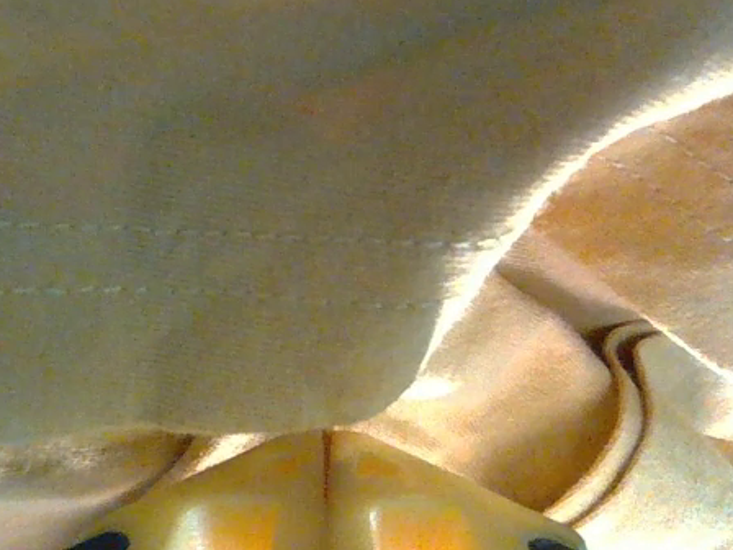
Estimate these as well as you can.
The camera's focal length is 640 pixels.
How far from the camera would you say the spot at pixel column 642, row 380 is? Around 11.7cm.
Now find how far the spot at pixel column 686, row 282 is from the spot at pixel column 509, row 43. Around 4.3cm.
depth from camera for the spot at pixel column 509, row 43 Around 6.4cm.
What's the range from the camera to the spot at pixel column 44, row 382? Around 6.3cm.
